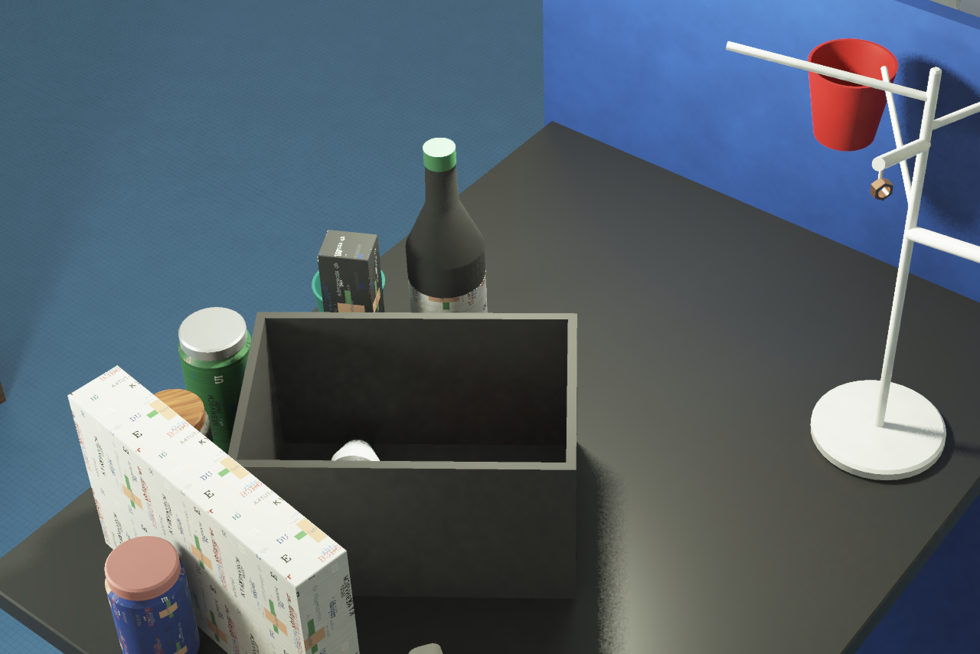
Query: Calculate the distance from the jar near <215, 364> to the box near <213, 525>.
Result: ~0.27 m
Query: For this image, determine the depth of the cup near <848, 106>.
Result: ~1.72 m
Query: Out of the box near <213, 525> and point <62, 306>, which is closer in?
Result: the box near <213, 525>
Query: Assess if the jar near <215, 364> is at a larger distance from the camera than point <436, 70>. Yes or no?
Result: no
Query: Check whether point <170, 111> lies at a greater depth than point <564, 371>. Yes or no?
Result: yes
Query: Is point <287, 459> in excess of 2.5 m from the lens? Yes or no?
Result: no
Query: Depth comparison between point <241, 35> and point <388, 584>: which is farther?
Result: point <241, 35>
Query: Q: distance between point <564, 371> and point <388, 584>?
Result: ~0.26 m
